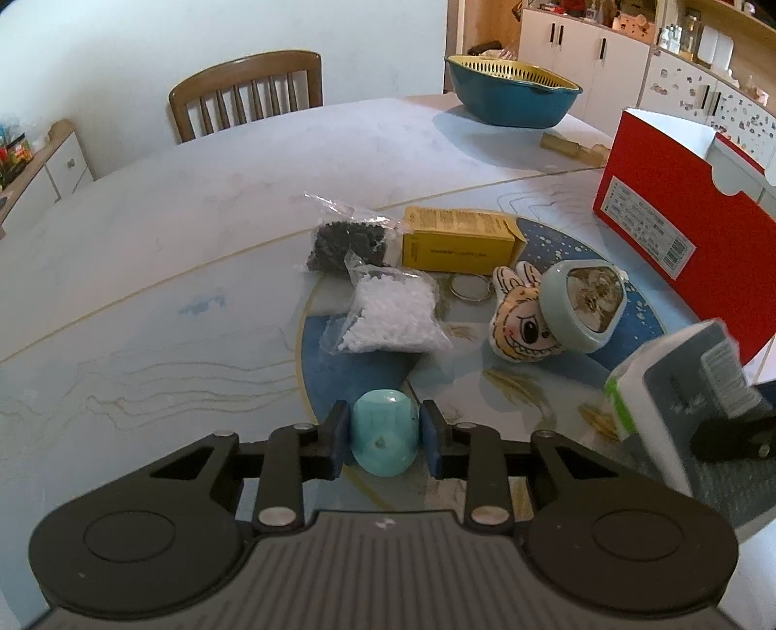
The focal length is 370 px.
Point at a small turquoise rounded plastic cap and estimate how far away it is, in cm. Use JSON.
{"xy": [384, 436], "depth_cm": 13.2}
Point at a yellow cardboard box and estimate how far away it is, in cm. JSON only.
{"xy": [459, 240], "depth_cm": 21.6}
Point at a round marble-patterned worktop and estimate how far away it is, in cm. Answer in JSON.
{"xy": [146, 272], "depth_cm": 24.4}
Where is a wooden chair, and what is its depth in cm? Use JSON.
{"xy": [250, 68], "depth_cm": 77.3}
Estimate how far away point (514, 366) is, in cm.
19.0
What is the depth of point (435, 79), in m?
1.11
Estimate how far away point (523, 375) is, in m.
0.19
